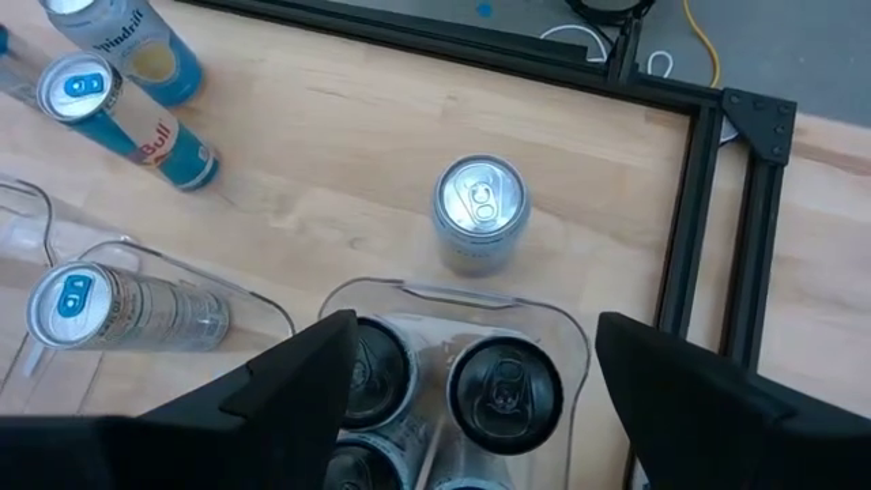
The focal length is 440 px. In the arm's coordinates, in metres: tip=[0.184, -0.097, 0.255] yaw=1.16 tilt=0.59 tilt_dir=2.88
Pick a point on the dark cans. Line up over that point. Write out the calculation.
Dark cans: pixel (504, 381)
Going straight down, the gripper lands at: (481, 334)
Offset right in the image ≈ 0.011 m
Offset up in the image ≈ -0.023 m
Image right, in the arm's axes = (cos(yaw), sin(yaw)) = (cos(1.16), sin(1.16)) = (0.399, 0.917)
Image up, in the arm's axes = (-sin(yaw), cos(yaw)) = (-0.917, 0.399)
Move = offset right · image right + offset up · image up = 0.011 · (0.399, 0.917) + (-0.023) · (-0.917, 0.399) = (0.025, 0.001) m
Target = tip + move = (0.184, -0.097) + (0.025, 0.001) = (0.209, -0.096) m
Length of the move = √(0.025² + 0.001²) = 0.025 m
Already lined up (within 0.02 m)? 0.025 ≥ 0.02, so no
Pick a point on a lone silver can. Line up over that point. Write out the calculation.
Lone silver can: pixel (479, 211)
Going straight down, the gripper lands at: (481, 334)
Offset right in the image ≈ 0.000 m
Offset up in the image ≈ 0.075 m
Image right, in the arm's axes = (cos(yaw), sin(yaw)) = (cos(1.16), sin(1.16)) = (0.399, 0.917)
Image up, in the arm's axes = (-sin(yaw), cos(yaw)) = (-0.917, 0.399)
Move = offset right · image right + offset up · image up = 0.000 · (0.399, 0.917) + 0.075 · (-0.917, 0.399) = (-0.069, 0.030) m
Target = tip + move = (0.184, -0.097) + (-0.069, 0.030) = (0.115, -0.067) m
Length of the move = √((-0.069)² + 0.030²) = 0.075 m
Already lined up (within 0.02 m)? 0.075 ≥ 0.02, so no
